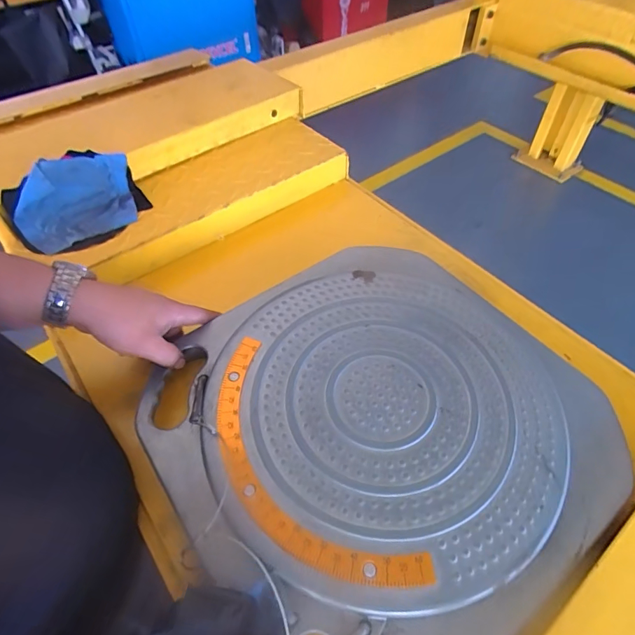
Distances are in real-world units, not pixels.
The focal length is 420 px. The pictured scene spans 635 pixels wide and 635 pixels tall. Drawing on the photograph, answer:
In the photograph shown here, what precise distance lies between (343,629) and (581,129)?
7.987ft

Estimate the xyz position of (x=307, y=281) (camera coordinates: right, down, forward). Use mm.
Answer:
(-11, -43, 497)

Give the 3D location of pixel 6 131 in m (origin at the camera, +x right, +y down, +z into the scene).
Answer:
(-0.539, -0.323, 0.732)

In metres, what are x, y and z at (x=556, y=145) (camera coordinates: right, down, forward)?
(1.237, -0.886, 2.122)

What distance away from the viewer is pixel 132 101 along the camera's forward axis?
0.734m

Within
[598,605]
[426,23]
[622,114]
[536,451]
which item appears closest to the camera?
[598,605]

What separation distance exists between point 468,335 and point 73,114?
2.570 feet

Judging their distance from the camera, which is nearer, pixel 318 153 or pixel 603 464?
pixel 603 464

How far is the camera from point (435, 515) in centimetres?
33.3

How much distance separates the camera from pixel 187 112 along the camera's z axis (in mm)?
684

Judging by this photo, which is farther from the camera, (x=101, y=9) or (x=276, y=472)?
(x=101, y=9)

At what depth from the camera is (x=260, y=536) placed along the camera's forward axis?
32.7 cm

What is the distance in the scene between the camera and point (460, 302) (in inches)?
18.28

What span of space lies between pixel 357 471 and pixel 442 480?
0.071 metres

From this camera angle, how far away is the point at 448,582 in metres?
0.304

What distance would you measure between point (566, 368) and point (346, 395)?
22.9 cm

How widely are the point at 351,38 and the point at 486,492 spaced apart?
45.08 inches

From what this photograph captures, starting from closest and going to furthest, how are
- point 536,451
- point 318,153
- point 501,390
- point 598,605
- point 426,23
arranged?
1. point 598,605
2. point 536,451
3. point 501,390
4. point 318,153
5. point 426,23

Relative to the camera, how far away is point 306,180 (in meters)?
0.649

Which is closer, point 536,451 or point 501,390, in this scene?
point 536,451

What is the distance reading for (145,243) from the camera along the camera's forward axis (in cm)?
54.3

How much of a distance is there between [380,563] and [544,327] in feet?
1.121

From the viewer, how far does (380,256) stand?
0.533 meters
